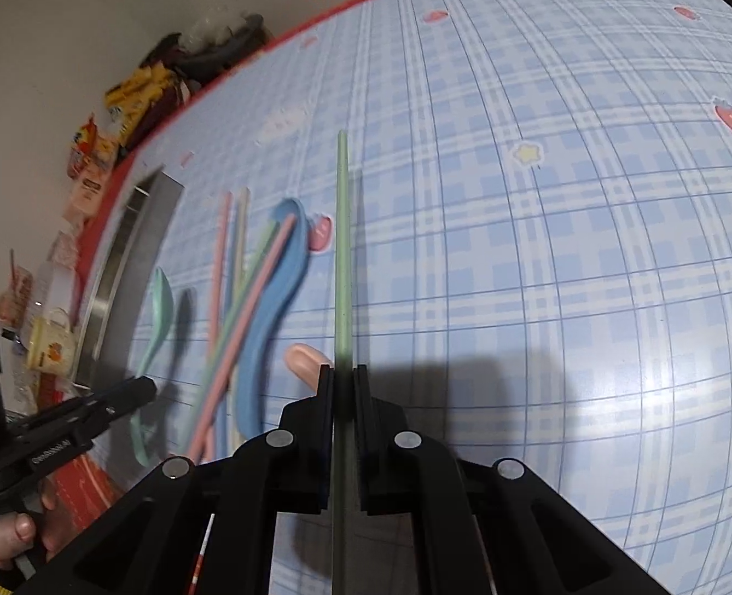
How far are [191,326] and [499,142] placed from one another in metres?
0.25

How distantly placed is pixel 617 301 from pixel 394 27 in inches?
12.51

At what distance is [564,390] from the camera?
0.11m

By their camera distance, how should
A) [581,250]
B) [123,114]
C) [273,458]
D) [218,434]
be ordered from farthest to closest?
[123,114], [218,434], [581,250], [273,458]

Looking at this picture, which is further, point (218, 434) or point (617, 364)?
point (218, 434)

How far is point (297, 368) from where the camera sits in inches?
6.41

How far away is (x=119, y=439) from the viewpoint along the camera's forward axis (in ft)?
0.85

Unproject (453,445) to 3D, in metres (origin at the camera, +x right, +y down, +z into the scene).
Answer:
(0.038, 0.062, 0.129)

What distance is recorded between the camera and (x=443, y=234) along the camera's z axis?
6.46 inches

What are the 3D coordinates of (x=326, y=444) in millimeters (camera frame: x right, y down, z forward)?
(-9, 35, 76)

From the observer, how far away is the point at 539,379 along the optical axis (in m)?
0.12

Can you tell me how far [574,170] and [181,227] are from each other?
0.35 m

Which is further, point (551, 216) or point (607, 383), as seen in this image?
point (551, 216)

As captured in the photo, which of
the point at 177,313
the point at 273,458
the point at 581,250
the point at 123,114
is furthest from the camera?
the point at 123,114

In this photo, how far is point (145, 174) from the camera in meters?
0.47

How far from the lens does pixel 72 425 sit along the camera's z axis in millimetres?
120

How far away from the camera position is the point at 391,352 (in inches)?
6.21

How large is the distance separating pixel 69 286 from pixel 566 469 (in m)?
0.73

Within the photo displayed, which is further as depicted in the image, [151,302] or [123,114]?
[123,114]

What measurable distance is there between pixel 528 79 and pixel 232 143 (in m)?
0.30

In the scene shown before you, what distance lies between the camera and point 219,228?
26.7 cm

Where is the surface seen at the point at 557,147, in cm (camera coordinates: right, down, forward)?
(10.4, -7.8, 14.5)

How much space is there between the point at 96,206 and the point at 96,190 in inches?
1.72
